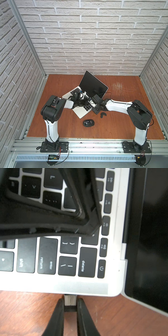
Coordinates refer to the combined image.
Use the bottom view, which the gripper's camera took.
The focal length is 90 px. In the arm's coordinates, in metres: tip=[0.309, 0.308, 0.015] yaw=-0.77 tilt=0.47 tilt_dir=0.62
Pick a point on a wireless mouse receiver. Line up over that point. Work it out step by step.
Wireless mouse receiver: pixel (70, 299)
Spot straight below the gripper: (73, 304)
Offset right in the image ≈ -0.002 m
Offset up in the image ≈ 0.006 m
Image right, in the arm's axes = (cos(yaw), sin(yaw)) = (cos(-0.77), sin(-0.77)) = (0.718, -0.696)
Image up, in the arm's axes = (-sin(yaw), cos(yaw)) = (0.696, 0.718)
Move = offset right · image right + offset up · image up = -0.002 · (0.718, -0.696) + 0.006 · (0.696, 0.718) = (0.003, 0.006) m
Goal = tip + move = (0.309, 0.308) + (0.003, 0.006) = (0.312, 0.314) m
Length of the move = √(0.003² + 0.006²) = 0.007 m
Lined up before moving (within 0.02 m)? 0.007 < 0.02, so yes
